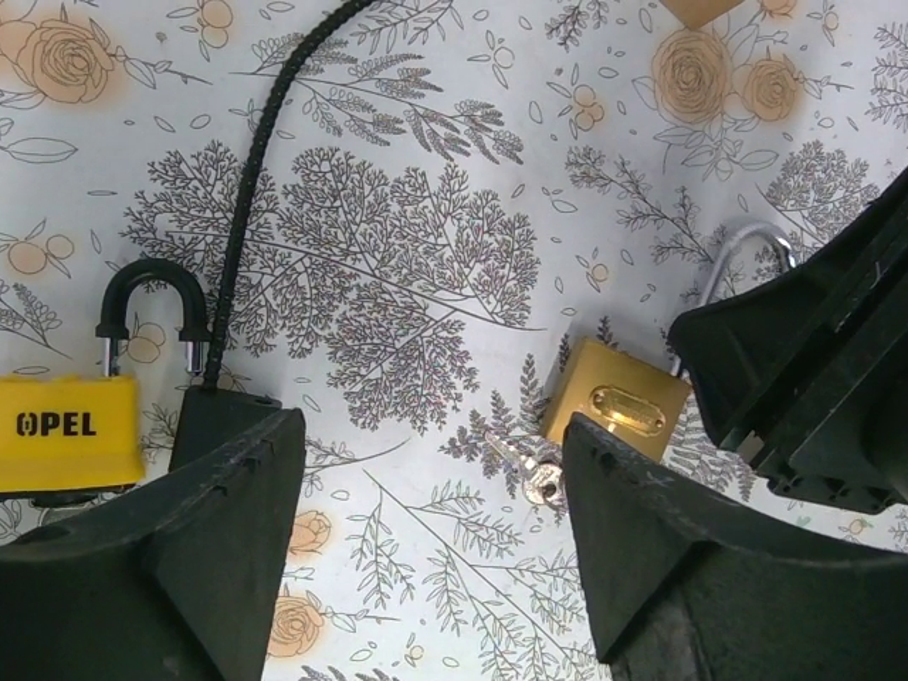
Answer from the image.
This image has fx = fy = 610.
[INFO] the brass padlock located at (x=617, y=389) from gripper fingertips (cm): 12.7
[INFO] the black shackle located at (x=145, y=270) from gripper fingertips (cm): 12.2
